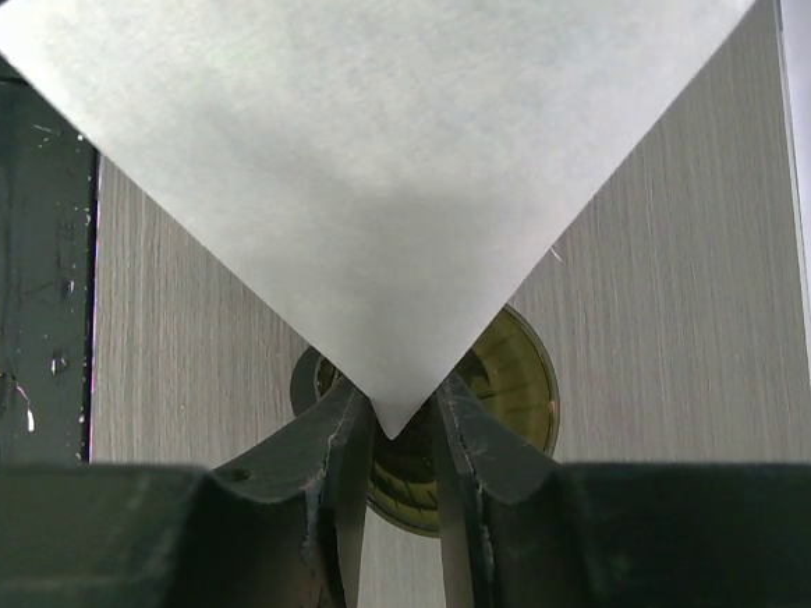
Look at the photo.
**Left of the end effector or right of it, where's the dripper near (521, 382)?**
Right

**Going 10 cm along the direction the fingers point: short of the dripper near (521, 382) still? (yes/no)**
No

